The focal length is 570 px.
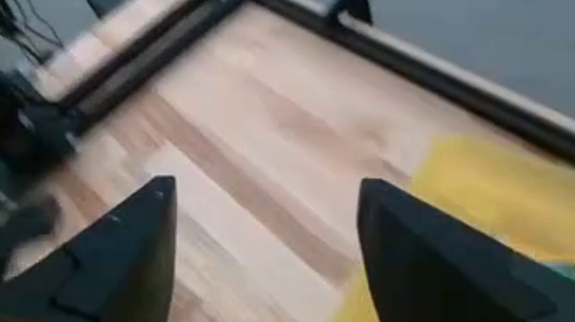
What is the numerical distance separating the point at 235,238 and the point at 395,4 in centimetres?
159.0

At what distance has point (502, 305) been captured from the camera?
6.6 centimetres

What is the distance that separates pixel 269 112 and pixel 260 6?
19.6 centimetres

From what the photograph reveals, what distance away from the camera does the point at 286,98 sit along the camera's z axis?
26.20 inches

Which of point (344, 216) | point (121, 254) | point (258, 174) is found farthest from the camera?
point (258, 174)

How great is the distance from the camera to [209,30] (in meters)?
0.766

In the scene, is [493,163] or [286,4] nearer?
[493,163]

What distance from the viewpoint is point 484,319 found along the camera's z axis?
6.9cm

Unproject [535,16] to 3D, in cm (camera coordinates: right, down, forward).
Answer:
(75.2, -44.6, 180.7)

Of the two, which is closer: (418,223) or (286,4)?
(418,223)

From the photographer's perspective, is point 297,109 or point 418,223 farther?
point 297,109

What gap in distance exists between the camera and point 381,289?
0.323 ft

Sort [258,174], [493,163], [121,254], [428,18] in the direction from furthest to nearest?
[428,18] > [258,174] > [493,163] > [121,254]

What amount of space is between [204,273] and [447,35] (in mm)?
1496

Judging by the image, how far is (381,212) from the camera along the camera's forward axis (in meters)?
0.094

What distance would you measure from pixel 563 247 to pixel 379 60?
0.267 metres

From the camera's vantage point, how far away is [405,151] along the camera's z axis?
59.1 centimetres

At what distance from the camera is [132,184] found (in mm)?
643

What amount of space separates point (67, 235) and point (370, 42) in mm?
409

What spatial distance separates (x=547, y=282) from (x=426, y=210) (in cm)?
2.4

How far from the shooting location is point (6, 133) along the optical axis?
0.634m

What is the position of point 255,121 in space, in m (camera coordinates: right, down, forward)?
(-0.038, -0.046, 0.657)

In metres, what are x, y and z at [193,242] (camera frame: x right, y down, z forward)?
(-0.096, 0.082, 0.582)
